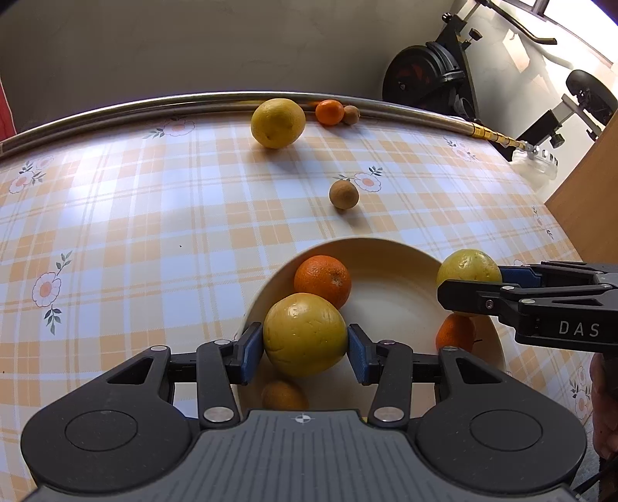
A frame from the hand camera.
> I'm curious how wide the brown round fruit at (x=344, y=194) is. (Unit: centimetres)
3 centimetres
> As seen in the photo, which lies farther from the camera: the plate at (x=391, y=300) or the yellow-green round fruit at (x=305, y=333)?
The plate
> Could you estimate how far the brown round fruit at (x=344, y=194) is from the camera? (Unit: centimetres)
25 centimetres
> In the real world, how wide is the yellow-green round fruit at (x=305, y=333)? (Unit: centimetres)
4 centimetres
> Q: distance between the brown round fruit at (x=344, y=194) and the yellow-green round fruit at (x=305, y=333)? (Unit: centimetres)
16 centimetres
